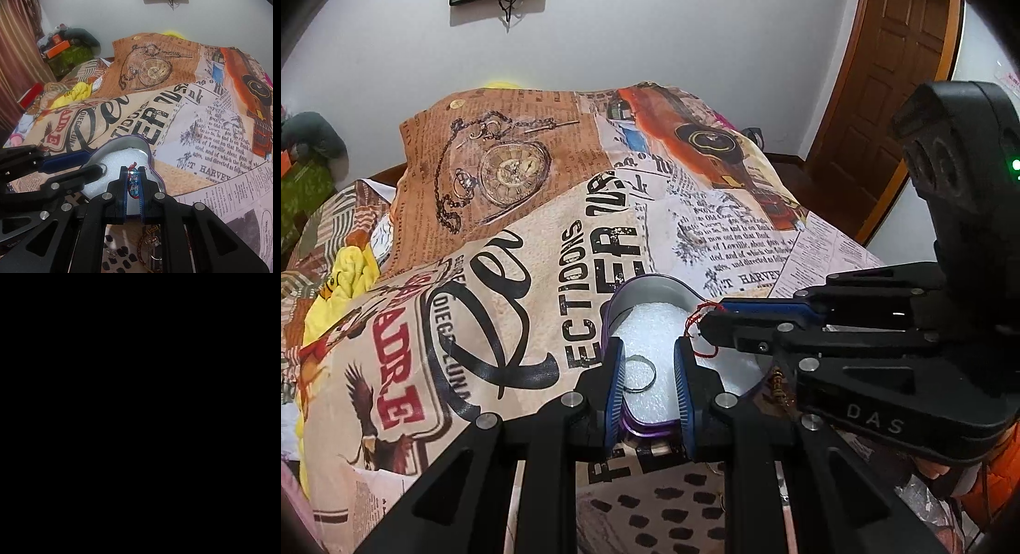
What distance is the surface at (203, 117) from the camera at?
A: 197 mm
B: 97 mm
A
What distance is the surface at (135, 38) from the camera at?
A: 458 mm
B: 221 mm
A
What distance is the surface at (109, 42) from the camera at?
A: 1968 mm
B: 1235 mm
B
